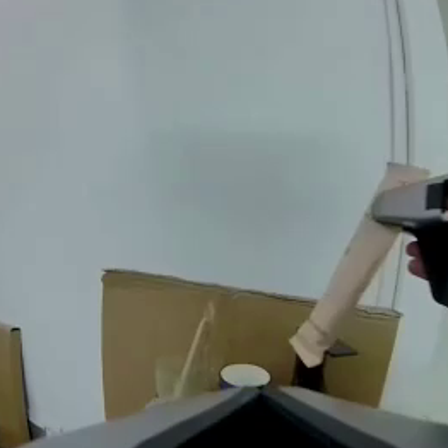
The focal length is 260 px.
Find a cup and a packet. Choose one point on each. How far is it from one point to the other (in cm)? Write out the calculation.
Cup: at (243, 378), depth ≈ 35.1 cm
Packet: at (351, 274), depth ≈ 23.3 cm
Offset across the image ≈ 18.9 cm
Depth offset = 35.1 - 23.3 = 11.8 cm
Straight-line distance = √(offset across the image² + depth offset²) = √(18.9² + 11.8²) = 22.3 cm
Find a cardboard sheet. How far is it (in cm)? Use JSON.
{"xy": [190, 324], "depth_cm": 48.7}
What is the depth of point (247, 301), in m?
0.470
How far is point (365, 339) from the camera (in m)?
0.433
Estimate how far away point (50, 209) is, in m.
0.550
